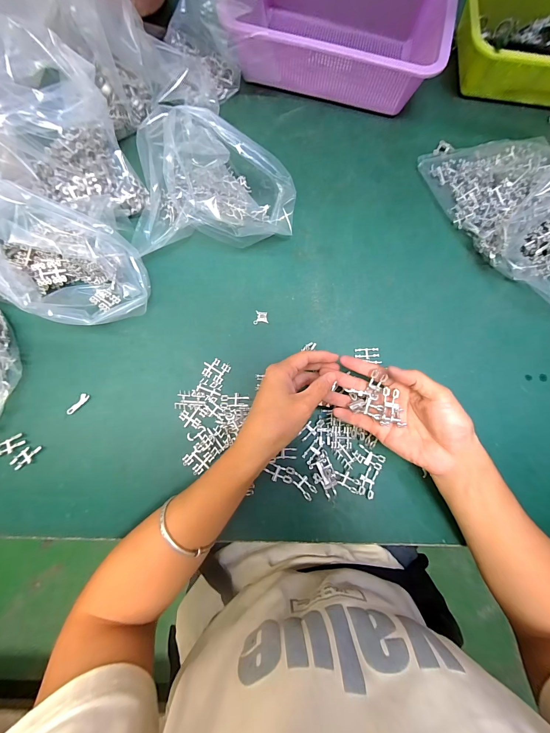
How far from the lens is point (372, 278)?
15.27 inches

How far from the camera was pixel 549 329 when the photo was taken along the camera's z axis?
383mm

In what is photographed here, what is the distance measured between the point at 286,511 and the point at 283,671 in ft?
0.432

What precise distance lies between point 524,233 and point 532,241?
15 mm

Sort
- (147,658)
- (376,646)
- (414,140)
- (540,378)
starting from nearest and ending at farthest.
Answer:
(376,646) → (147,658) → (540,378) → (414,140)

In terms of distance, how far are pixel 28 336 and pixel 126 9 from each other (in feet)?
1.232

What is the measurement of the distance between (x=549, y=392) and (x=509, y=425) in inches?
2.85

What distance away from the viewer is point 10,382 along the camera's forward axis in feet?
1.058

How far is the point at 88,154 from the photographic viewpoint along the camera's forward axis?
14.85 inches

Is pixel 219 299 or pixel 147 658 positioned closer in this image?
pixel 147 658

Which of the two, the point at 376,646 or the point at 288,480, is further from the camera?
the point at 288,480

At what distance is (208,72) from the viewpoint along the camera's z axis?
0.413m

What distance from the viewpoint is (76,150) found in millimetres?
368

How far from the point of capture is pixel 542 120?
18.24 inches

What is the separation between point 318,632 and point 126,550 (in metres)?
0.172

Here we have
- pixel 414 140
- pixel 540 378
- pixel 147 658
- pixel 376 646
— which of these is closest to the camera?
pixel 376 646

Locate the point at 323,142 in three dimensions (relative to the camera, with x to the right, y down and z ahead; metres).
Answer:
(0.072, -0.331, 0.429)

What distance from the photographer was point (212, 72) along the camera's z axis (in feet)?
1.356

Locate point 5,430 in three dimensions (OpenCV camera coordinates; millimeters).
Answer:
(-289, 69, 312)

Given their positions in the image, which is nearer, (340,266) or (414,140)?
(340,266)

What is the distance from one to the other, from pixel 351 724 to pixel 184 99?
653mm

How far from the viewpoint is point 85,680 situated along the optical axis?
199mm

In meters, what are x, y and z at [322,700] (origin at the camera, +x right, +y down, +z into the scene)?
(0.029, 0.205, 0.178)
